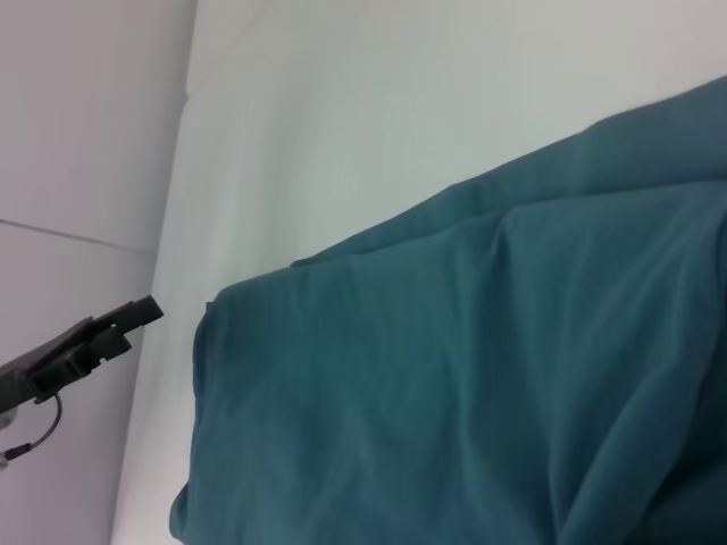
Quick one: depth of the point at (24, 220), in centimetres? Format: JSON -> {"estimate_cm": 88.4}
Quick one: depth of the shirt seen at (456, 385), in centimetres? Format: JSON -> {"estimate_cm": 30.6}
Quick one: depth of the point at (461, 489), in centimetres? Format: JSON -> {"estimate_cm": 29.0}
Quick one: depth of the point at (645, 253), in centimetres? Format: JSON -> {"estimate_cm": 22.3}
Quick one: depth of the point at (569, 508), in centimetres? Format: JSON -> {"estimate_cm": 23.7}
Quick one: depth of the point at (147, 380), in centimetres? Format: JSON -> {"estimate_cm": 83.5}
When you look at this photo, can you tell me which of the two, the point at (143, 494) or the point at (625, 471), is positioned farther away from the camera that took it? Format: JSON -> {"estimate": "point at (143, 494)"}
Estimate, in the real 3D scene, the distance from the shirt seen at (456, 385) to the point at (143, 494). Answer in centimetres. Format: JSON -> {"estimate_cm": 56.7}
